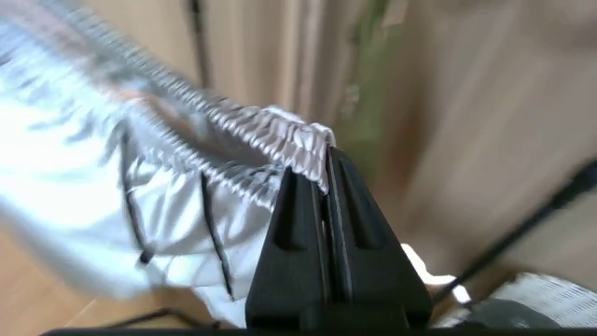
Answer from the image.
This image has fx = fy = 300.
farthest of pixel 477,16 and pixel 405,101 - Pixel 405,101.
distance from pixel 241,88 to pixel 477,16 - 622 millimetres.
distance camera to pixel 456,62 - 615 millimetres.
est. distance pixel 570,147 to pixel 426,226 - 474 millimetres.
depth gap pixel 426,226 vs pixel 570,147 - 386 millimetres.
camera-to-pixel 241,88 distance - 921 millimetres.
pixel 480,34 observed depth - 560 millimetres.
